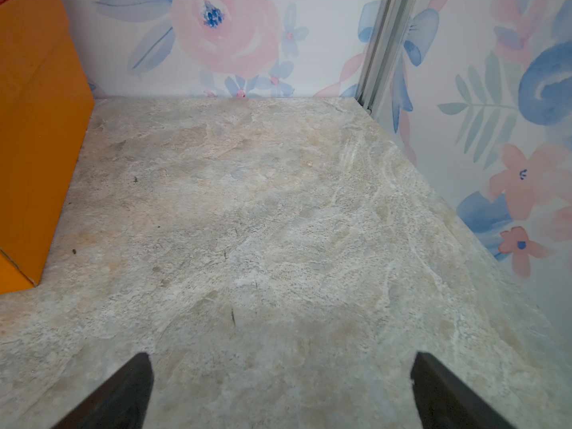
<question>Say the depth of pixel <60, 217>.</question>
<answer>around 22.2 centimeters</answer>
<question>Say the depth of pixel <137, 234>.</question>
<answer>around 21.8 centimeters</answer>
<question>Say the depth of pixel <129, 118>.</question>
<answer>around 32.7 centimeters</answer>
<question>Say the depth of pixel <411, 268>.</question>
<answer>around 22.4 centimeters</answer>
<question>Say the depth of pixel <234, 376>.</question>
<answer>around 15.8 centimeters</answer>
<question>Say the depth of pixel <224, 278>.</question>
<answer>around 20.0 centimeters</answer>
